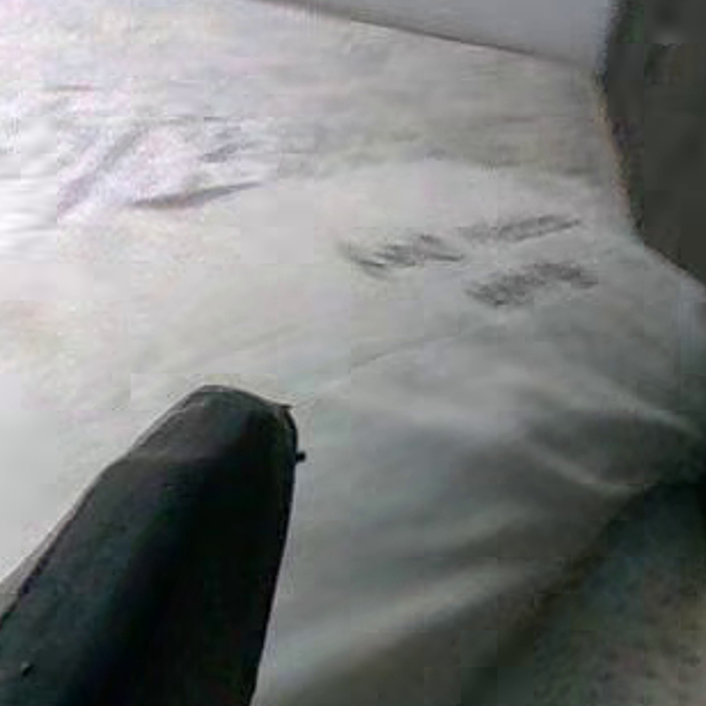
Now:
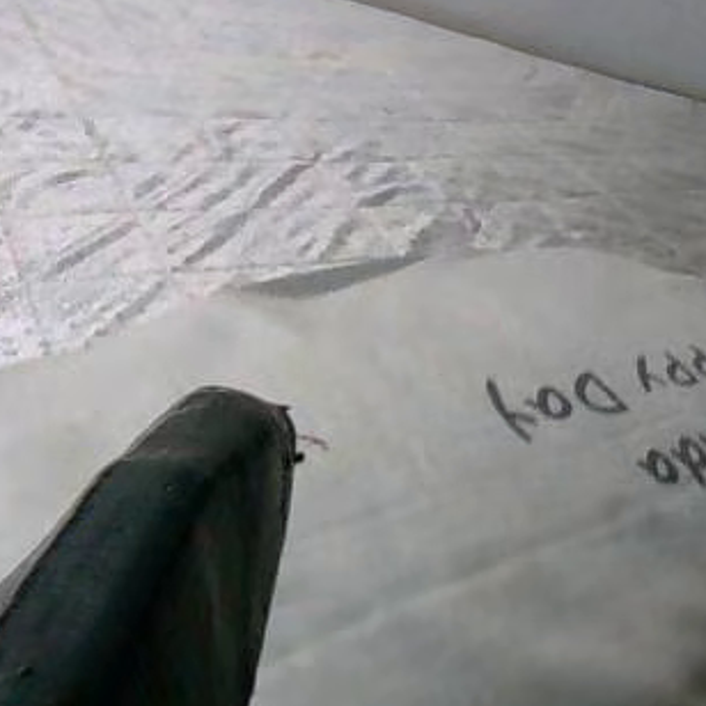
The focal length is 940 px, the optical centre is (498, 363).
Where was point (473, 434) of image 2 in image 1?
[342, 280]
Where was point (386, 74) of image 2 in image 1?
[205, 44]
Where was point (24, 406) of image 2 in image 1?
out of view
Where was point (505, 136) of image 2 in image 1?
[328, 92]
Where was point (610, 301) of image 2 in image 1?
[439, 189]
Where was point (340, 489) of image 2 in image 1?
[244, 321]
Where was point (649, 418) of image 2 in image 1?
[479, 262]
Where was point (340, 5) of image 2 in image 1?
out of view
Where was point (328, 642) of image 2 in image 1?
hidden
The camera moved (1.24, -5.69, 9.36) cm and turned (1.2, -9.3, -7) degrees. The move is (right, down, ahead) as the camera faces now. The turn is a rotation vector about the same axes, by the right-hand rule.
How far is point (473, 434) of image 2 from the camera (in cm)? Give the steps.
In image 1: (342, 280)
Lens distortion: small
Corrected for the turn = (342, 280) rotated by (-1.2, 9.3, 7) degrees = (506, 292)
Shift in y = 292 - 434 = -142 px
Pixels from centre = 292 - 363 = -71 px
Depth = (focal length * move down - pixels from centre * move ahead) / shift = (940 * (-5.69) - (-71) * 9.36) / (-142) = (-5348.6 - (-664.56)) / (-142) = -4684.04 / (-142) = 33.0 cm
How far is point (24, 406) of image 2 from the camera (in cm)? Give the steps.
In image 1: out of view, so can't triangulate
Estimated depth: about 31.9 cm
